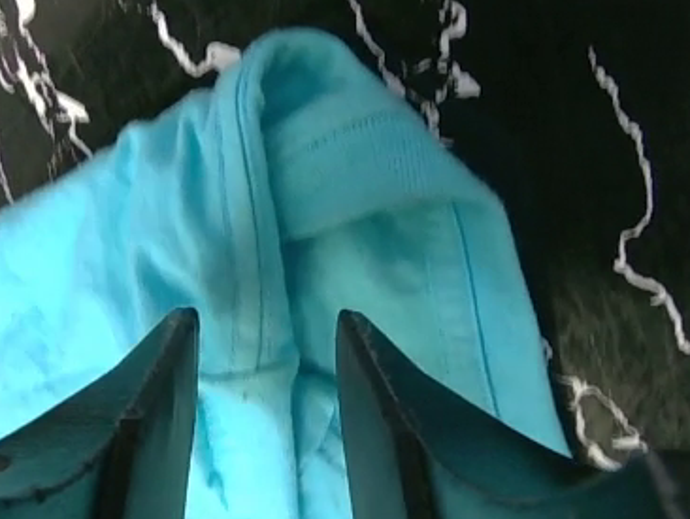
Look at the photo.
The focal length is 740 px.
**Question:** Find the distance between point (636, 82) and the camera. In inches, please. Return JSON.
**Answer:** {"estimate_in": 5.3}

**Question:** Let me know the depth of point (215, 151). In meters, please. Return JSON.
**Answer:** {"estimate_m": 0.146}

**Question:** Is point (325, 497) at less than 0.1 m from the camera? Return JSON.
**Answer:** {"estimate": false}

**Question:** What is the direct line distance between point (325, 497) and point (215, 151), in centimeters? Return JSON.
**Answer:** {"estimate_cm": 9.1}

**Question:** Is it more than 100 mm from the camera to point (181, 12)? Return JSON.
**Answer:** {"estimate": true}

